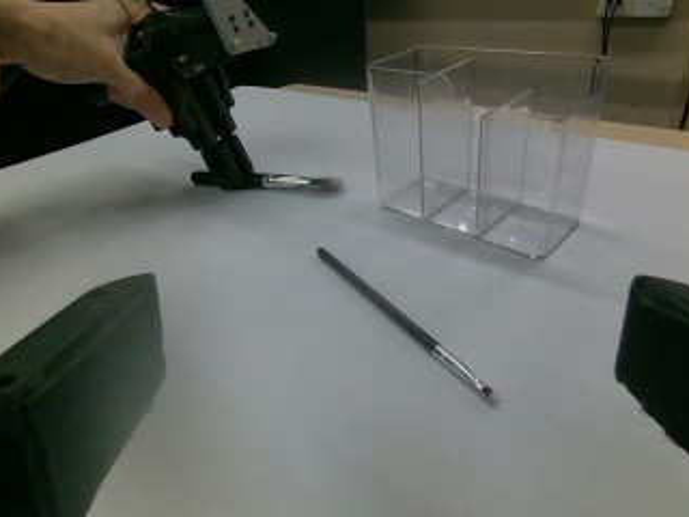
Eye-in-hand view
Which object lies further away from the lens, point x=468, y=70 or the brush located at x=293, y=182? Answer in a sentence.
The brush located at x=293, y=182 is the more distant one.
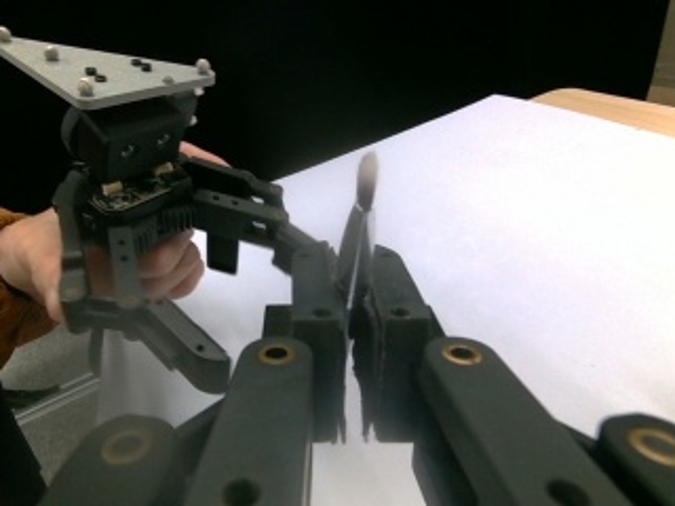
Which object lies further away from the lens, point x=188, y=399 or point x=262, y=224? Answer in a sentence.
Point x=188, y=399 is the more distant one.
